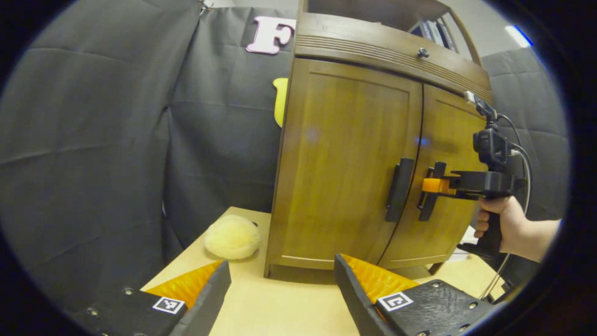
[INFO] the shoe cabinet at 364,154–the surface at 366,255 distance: 0.29 meters
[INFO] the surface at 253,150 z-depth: 1.01 meters
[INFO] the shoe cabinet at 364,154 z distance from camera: 0.39 meters
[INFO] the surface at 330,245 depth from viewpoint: 0.44 meters
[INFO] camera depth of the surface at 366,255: 0.44 meters
